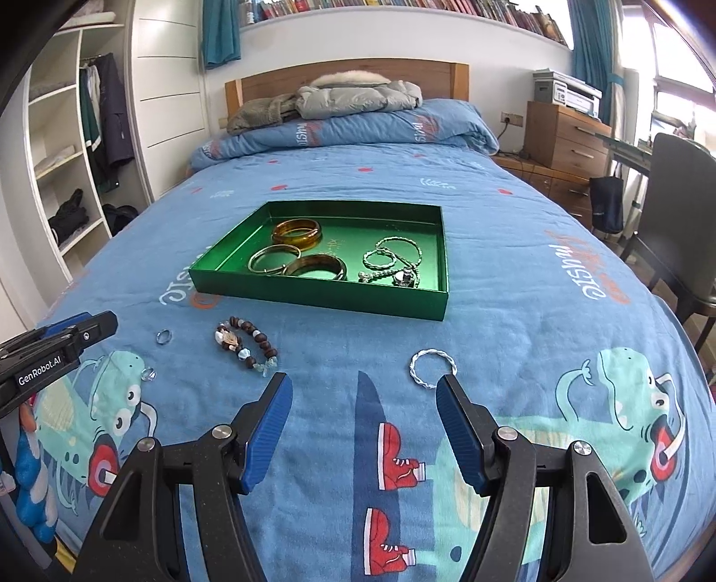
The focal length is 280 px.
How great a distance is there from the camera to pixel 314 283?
259 mm

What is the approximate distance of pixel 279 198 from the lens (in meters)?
0.55

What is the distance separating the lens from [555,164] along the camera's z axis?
3.917 ft

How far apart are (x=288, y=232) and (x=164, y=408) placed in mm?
304

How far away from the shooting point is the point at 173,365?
0.23 metres

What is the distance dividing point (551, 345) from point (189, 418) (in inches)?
13.36

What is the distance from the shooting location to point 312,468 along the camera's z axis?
0.16 meters

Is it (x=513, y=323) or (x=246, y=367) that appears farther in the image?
(x=513, y=323)

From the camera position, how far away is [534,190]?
0.66 metres

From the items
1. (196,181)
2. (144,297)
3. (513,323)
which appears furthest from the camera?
(196,181)

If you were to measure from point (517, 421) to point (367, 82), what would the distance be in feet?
4.97

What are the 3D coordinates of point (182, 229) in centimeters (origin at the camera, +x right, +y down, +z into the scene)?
(-39.3, -16.3, 48.5)

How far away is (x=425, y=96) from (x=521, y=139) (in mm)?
751

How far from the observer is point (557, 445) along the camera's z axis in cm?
15.3

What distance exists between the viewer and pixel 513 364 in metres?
0.21

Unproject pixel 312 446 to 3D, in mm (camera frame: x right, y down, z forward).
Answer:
(-36, 98, 173)

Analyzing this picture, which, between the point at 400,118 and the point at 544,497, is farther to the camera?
the point at 400,118

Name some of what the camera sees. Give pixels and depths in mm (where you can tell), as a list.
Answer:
- twisted silver bangle (433, 361)
- green tray (313, 298): 271 mm
- silver ring (149, 373)
- dark band ring (164, 336)
- beaded bracelet (249, 345)
- chair (680, 211)
